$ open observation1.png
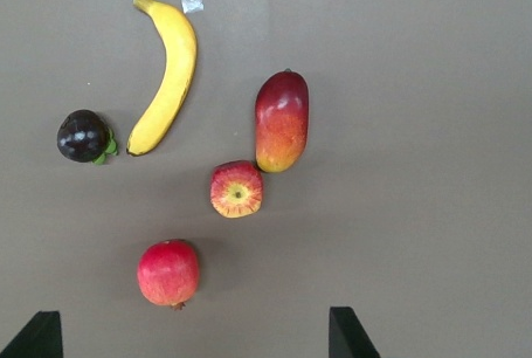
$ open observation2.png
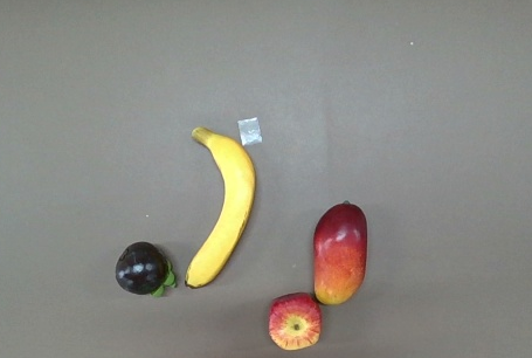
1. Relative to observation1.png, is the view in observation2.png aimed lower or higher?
higher
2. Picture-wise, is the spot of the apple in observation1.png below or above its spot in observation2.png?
above
